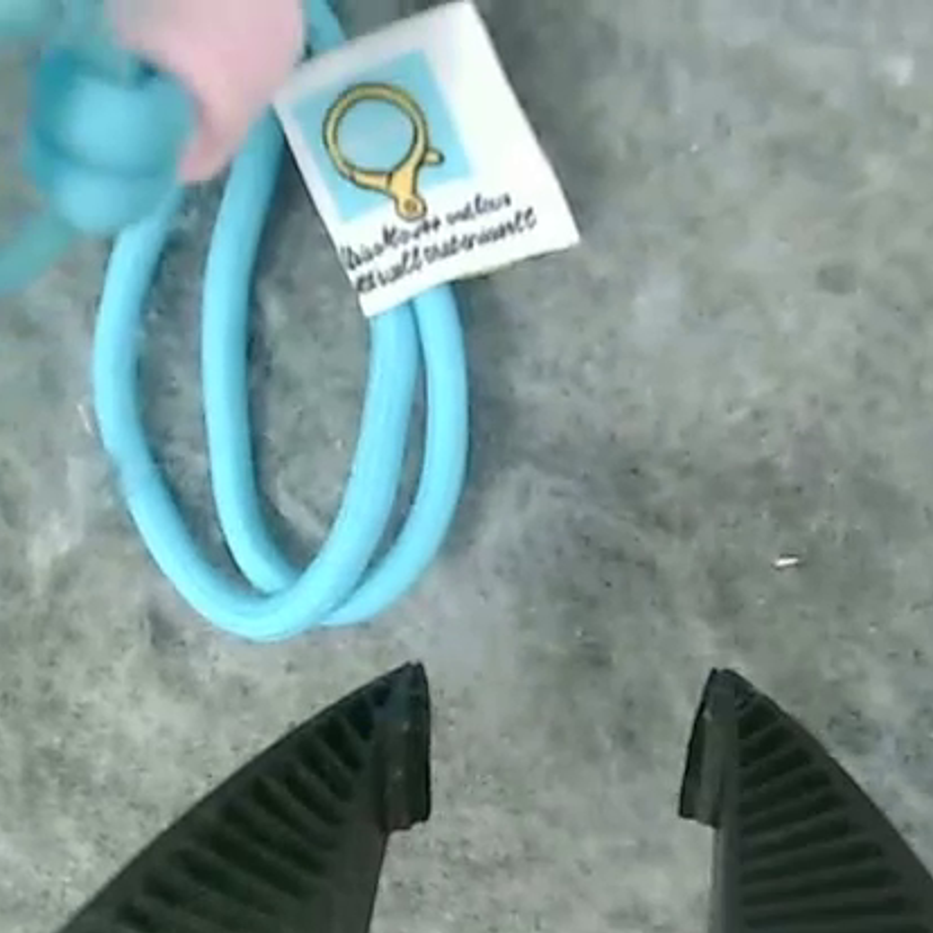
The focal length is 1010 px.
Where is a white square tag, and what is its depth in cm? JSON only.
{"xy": [427, 174], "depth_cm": 13.4}
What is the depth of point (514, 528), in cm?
14.3
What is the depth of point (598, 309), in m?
0.138
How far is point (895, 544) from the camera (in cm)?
14.2
